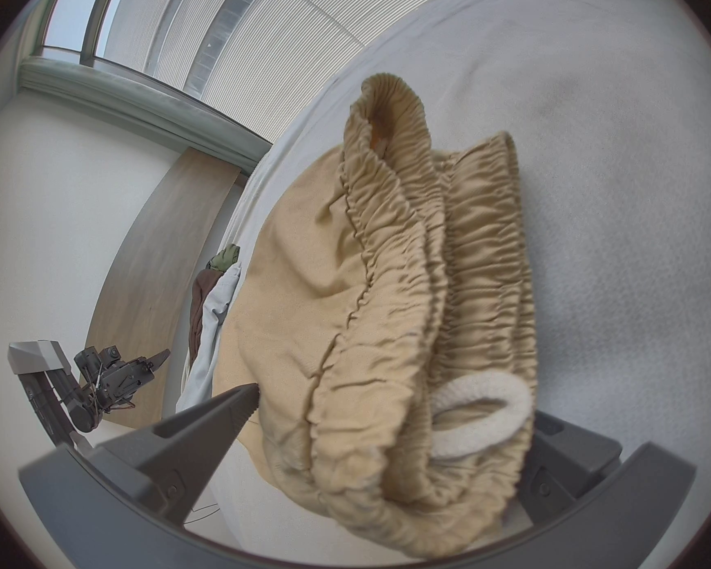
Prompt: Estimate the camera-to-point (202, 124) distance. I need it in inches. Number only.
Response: 32.7

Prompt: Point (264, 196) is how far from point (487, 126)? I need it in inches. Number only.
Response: 20.5

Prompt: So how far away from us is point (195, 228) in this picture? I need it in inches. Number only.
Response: 36.0

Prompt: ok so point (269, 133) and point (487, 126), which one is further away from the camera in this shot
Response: point (269, 133)

